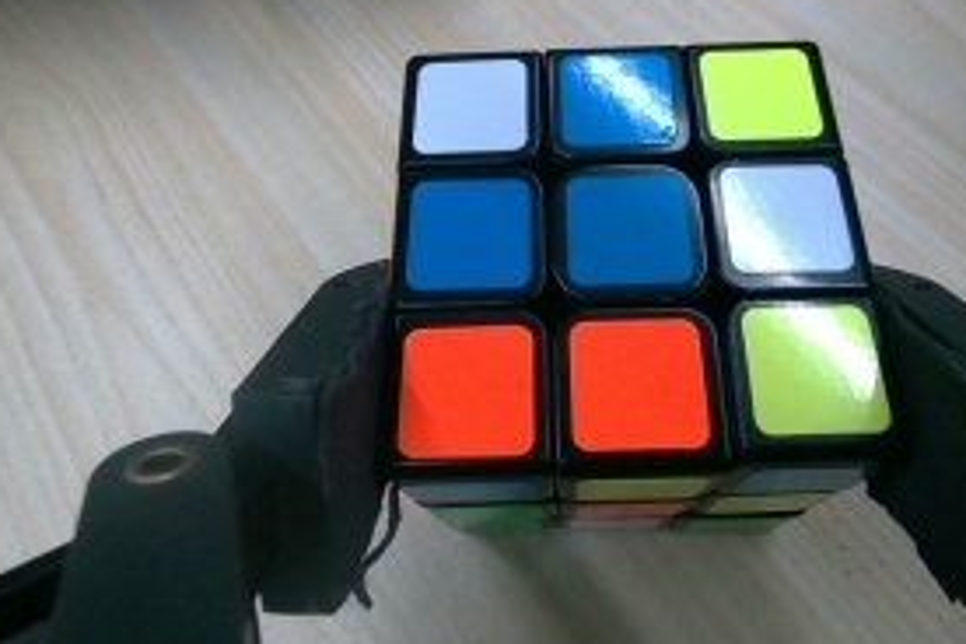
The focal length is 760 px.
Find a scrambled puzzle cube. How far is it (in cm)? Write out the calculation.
Location: (642, 390)
Endpoints: (393, 298), (869, 283)
Apparent span = √((869 − 393)² + (298 − 283)²) = 476 px
Physical span ≈ 5.3 cm
Depth = focal length × physical span / apparent span = 760 × 5.3 / 476 = 8.5 cm
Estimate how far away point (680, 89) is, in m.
0.094
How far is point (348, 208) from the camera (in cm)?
15.8
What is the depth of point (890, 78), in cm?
17.0
